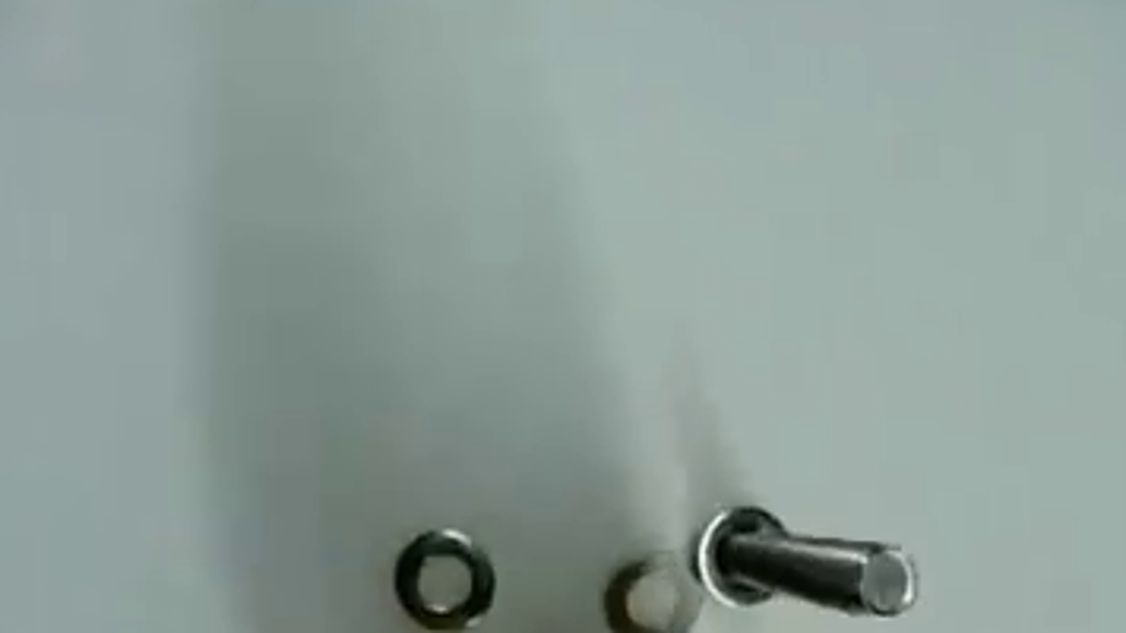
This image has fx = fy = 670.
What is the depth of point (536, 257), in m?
0.133
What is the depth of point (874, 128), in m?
0.138
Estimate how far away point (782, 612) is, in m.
0.122
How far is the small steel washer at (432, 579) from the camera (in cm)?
12.6
